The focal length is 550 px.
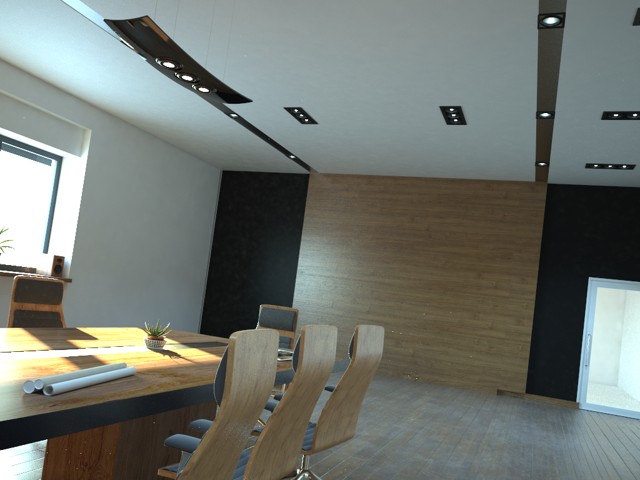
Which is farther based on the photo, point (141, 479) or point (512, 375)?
point (512, 375)

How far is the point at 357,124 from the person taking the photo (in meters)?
7.71

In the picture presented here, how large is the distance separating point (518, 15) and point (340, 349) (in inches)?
280

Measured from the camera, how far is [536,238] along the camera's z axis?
31.0 ft

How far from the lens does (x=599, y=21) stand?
174 inches

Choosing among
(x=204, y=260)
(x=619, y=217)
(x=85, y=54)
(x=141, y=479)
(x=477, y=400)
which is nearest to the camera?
(x=141, y=479)

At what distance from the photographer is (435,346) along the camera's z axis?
987 cm

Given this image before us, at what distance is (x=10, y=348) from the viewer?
9.00ft

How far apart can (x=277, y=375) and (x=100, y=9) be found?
4.21 m

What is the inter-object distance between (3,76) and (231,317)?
606cm

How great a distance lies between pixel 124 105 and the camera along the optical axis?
827 centimetres

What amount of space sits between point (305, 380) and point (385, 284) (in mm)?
8075

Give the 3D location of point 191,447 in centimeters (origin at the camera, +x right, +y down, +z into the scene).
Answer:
(-45, 63, 193)

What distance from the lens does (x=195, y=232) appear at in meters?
11.3

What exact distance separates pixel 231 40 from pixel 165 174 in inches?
199

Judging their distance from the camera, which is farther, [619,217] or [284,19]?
[619,217]

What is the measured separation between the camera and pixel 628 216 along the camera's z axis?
907 centimetres

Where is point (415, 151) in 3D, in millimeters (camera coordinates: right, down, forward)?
(1495, -1789, 8685)

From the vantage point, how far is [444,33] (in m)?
4.92

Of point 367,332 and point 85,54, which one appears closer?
point 367,332

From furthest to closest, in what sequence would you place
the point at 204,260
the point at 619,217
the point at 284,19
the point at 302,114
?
the point at 204,260 → the point at 619,217 → the point at 302,114 → the point at 284,19

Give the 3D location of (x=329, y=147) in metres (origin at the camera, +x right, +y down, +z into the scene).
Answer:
(0.15, -1.94, 9.07)

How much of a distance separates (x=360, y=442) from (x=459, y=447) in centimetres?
103
